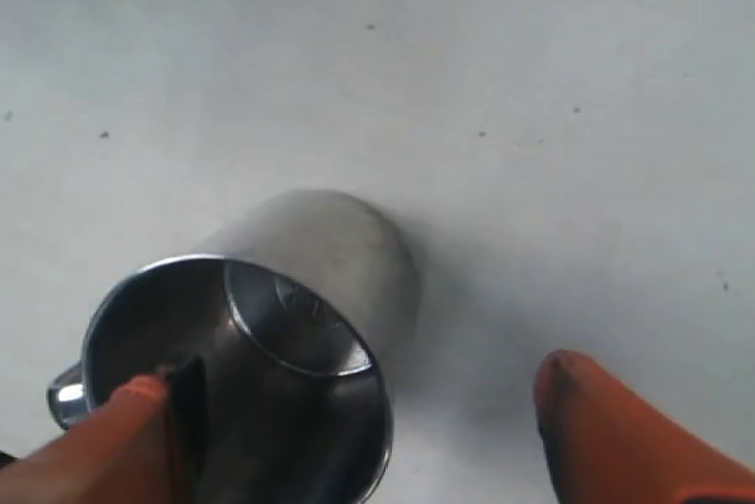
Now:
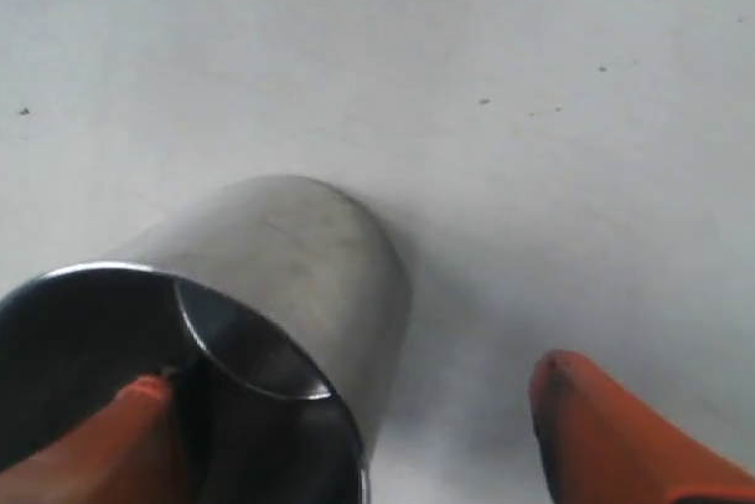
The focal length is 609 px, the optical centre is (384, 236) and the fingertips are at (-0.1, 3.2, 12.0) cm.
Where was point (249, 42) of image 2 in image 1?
[294, 79]
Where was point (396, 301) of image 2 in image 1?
[409, 294]
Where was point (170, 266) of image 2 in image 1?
[238, 254]
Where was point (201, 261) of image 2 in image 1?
[261, 251]
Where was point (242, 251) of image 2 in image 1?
[295, 246]
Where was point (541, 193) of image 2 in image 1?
[528, 208]
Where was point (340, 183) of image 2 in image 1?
[365, 197]
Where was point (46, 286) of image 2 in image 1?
[141, 278]
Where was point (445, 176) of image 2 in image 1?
[451, 193]
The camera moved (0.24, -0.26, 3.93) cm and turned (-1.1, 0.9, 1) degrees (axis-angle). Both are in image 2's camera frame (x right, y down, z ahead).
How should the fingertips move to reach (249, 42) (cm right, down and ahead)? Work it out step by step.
In image 1: (294, 79)
Lens distortion: small
With the camera's turn undone = (294, 79) rotated by (1.1, -0.9, -1) degrees = (281, 68)
Shift in x = 281 − 249 = 32 px
Pixels from centre = 281 − 384 = -103 px
Depth = (focal length × move right − pixels from centre × move ahead) ÷ shift = (609 × 0.24 − (-103) × 3.93) ÷ 32 = (146.16 − (-404.79)) ÷ 32 = 550.95 ÷ 32 = 17.2 cm
Right of the camera = (x − centre x) × depth ÷ focal length = (249 − 384) × 17.2 ÷ 609 = -3.8 cm
Down from the camera = (y − centre y) × depth ÷ focal length = (42 − 236) × 17.2 ÷ 609 = -5.5 cm
From the fingertips = (right, down, depth) − fingertips = (-3.8, -5.5, 17.2) − (-0.1, 3.2, 12.0) = (-3.7, -8.7, 5.2) cm
Is that point where the fingertips would close? no
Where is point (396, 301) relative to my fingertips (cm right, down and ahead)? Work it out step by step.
In image 1: (409, 294)
Lens distortion: small
With the camera's turn undone = (409, 294) rotated by (1.1, -0.9, -1) degrees = (400, 282)
Shift in y = 282 − 301 = -19 px
Pixels from centre = 282 − 236 = 46 px
Depth = (focal length × move down − pixels from centre × move ahead) ÷ shift = (609 × (-0.26) − 46 × 3.93) ÷ (-19) = (-158.34 − 180.78) ÷ (-19) = -339.12 ÷ (-19) = 17.8 cm
Right of the camera = (x − centre x) × depth ÷ focal length = (396 − 384) × 17.8 ÷ 609 = 0.4 cm
Down from the camera = (y − centre y) × depth ÷ focal length = (301 − 236) × 17.8 ÷ 609 = 1.9 cm
From the fingertips = (right, down, depth) − fingertips = (0.4, 1.9, 17.8) − (-0.1, 3.2, 12.0) = (0.5, -1.3, 5.8) cm
Is that point where the fingertips would close? no
